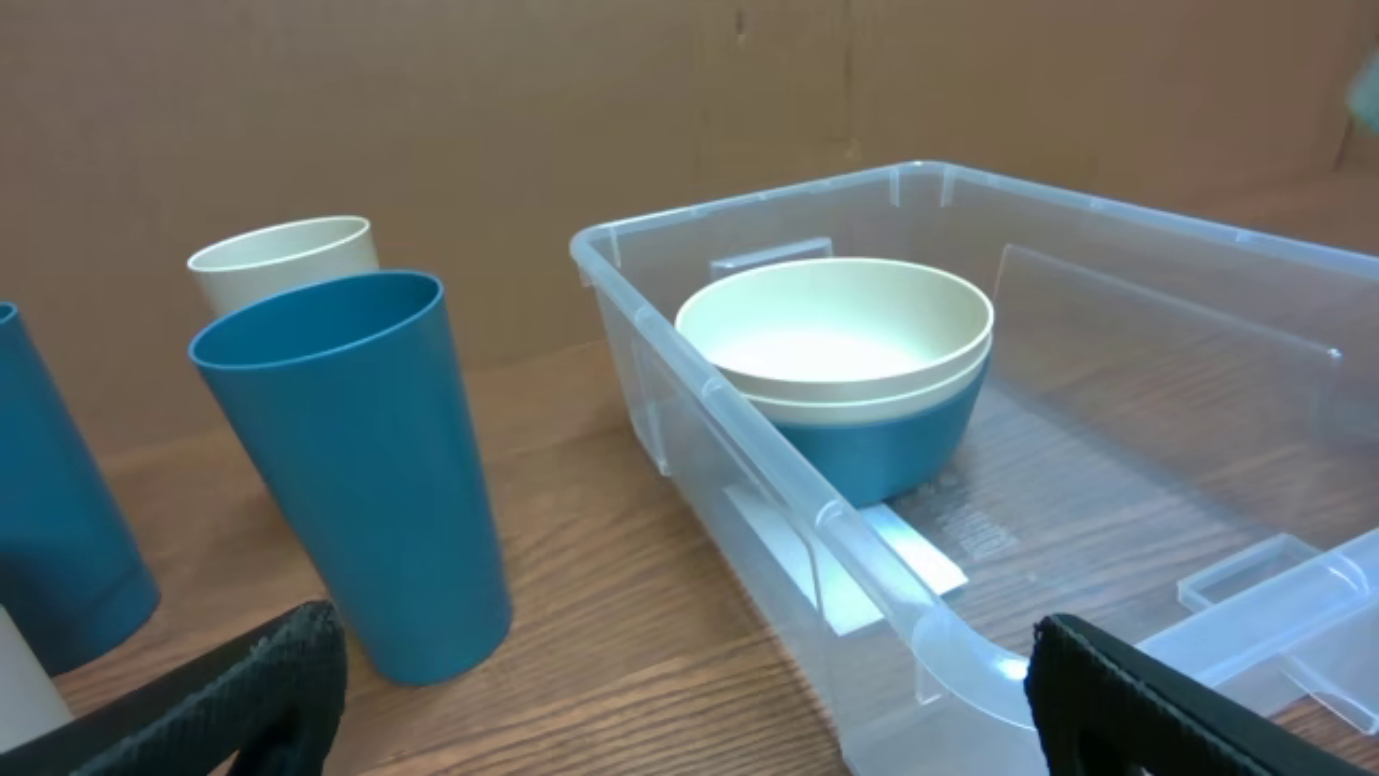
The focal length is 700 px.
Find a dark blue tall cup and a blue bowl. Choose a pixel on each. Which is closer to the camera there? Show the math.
Dark blue tall cup: at (328, 365), depth ≈ 22.9 cm
Blue bowl: at (873, 460), depth ≈ 34.0 cm
Compare the depths: 22.9 < 34.0
Answer: dark blue tall cup
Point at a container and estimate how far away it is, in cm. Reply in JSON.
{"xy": [1151, 499], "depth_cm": 36.3}
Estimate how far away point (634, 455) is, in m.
0.461
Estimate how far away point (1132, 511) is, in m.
0.357
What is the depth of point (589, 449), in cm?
47.3
